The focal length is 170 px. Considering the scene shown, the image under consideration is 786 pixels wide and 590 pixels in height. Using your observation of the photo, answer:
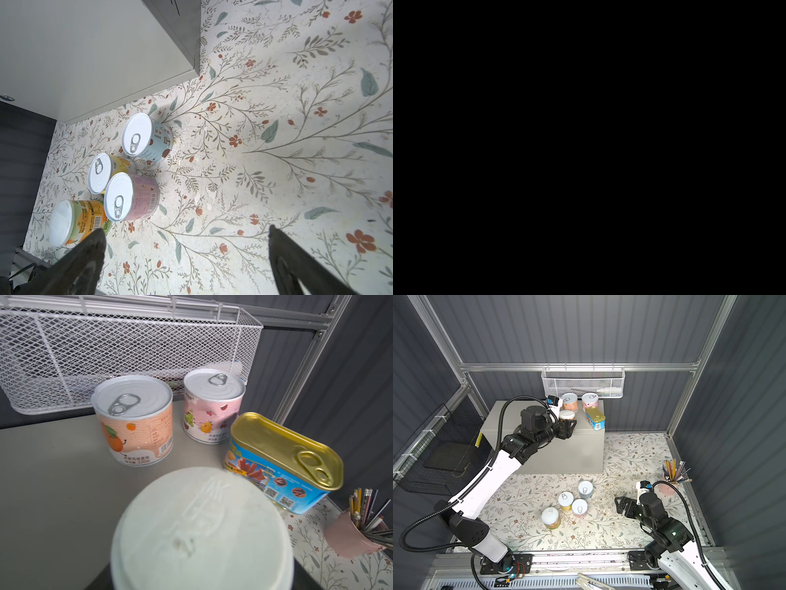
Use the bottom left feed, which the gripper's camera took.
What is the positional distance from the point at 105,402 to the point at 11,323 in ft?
0.394

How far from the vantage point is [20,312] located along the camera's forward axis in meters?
0.164

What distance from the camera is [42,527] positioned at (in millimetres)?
134

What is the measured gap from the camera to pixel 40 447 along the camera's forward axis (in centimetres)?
18.6

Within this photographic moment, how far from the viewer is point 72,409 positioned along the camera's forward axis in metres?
0.239

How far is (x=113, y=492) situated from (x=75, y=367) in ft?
0.522

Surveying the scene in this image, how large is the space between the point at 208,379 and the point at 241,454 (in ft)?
0.338

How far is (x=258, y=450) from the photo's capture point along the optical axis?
14.6 centimetres

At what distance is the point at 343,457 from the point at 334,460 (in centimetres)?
58.4

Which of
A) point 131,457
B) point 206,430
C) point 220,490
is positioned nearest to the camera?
point 220,490

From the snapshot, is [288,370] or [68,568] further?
[288,370]

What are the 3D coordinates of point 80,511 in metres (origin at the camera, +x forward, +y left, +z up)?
(0.145, 0.098, -0.055)

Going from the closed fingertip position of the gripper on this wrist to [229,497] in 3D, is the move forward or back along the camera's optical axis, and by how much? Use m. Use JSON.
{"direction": "back", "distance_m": 0.020}

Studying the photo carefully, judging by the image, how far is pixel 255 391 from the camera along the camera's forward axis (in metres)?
0.595

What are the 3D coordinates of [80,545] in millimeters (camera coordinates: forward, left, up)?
(128, 87, -72)

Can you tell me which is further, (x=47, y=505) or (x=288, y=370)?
(x=288, y=370)

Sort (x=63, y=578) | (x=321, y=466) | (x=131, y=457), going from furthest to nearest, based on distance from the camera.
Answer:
(x=131, y=457) → (x=321, y=466) → (x=63, y=578)

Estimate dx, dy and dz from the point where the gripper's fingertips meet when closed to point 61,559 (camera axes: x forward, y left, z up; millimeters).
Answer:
(27, 99, -27)

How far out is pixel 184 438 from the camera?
0.219m

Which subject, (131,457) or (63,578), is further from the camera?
(131,457)

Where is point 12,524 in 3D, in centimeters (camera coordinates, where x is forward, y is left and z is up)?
(13.3, 14.3, -6.0)

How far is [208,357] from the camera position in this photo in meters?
0.281

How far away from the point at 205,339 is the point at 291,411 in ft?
2.000

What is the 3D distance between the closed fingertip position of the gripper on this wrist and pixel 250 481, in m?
0.094

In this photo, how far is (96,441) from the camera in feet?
0.656

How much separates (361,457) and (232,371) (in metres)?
0.543

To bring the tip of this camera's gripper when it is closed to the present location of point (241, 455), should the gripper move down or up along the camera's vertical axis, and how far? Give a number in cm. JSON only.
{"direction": "up", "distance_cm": 3.9}
